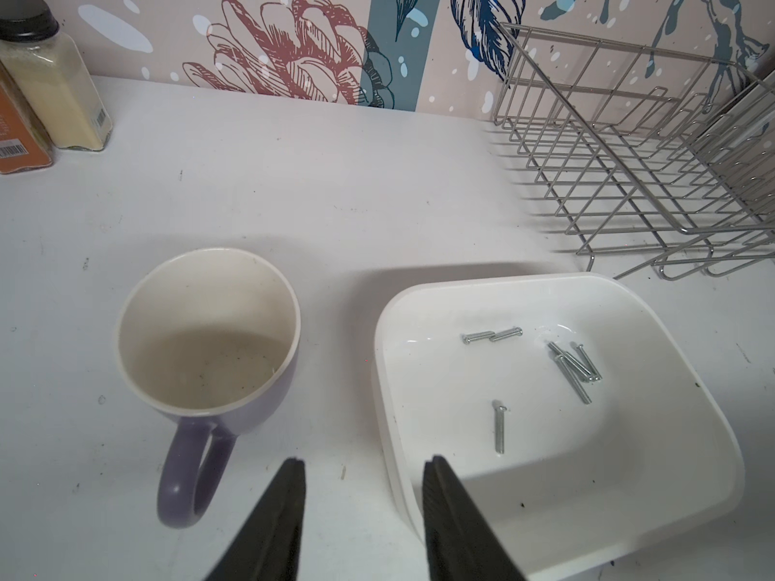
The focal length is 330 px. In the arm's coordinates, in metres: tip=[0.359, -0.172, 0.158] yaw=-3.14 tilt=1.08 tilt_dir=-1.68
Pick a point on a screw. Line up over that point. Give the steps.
Screw: pixel (580, 368)
Going straight down, the gripper lands at: (320, 497)
Error right in the image: about 0.230 m
Error up in the image: about 0.096 m
Image right, in the arm's axes = (cos(yaw), sin(yaw)) = (cos(-3.14), sin(-3.14)) = (-1.000, -0.002)
Image up, in the arm's axes = (-sin(yaw), cos(yaw)) = (0.002, -1.000)
Move = error right * image right + error up * image up = 0.230 * (-1.000, -0.002) + 0.096 * (0.002, -1.000) = (-0.230, -0.096) m
Target = tip + move = (0.359, -0.172) + (-0.230, -0.096) = (0.129, -0.268) m
Length of the move = sqrt((-0.230)^2 + (-0.096)^2) = 0.249 m
Lined up already (within 0.02 m)? 0.249 >= 0.02, so no
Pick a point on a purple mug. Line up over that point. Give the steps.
Purple mug: pixel (208, 325)
Going straight down, the gripper lands at: (320, 497)
Error right in the image: about -0.085 m
Error up in the image: about 0.088 m
Image right, in the arm's axes = (cos(yaw), sin(yaw)) = (cos(-3.14), sin(-3.14)) = (-1.000, -0.002)
Image up, in the arm's axes = (-sin(yaw), cos(yaw)) = (0.002, -1.000)
Move = error right * image right + error up * image up = -0.085 * (-1.000, -0.002) + 0.088 * (0.002, -1.000) = (0.085, -0.088) m
Target = tip + move = (0.359, -0.172) + (0.085, -0.088) = (0.444, -0.260) m
Length of the move = sqrt(0.085^2 + (-0.088)^2) = 0.122 m
Lined up already (within 0.02 m)? 0.122 >= 0.02, so no
